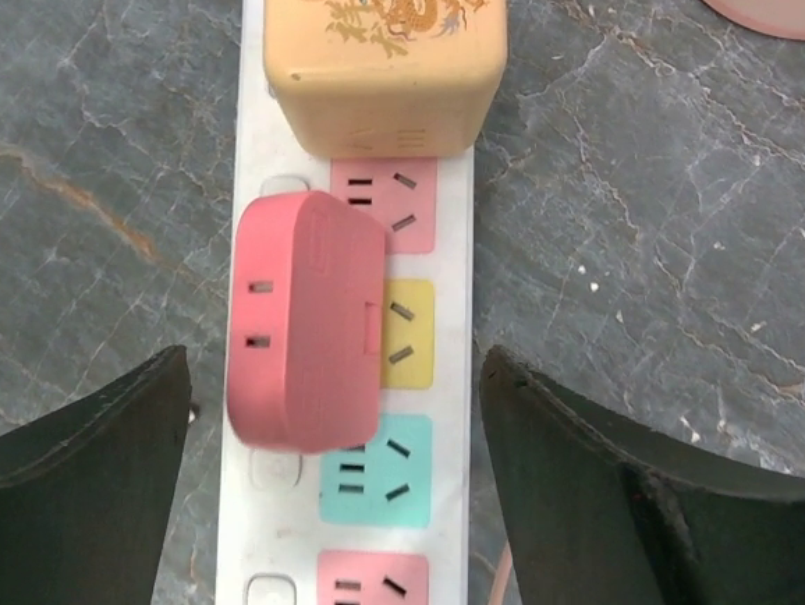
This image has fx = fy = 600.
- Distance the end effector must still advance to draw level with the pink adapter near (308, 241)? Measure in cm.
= 1.7
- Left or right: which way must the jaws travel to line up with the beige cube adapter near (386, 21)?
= right
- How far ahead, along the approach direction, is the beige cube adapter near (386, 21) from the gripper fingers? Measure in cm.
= 5.1
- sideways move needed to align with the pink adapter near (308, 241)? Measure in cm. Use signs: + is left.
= +0.6
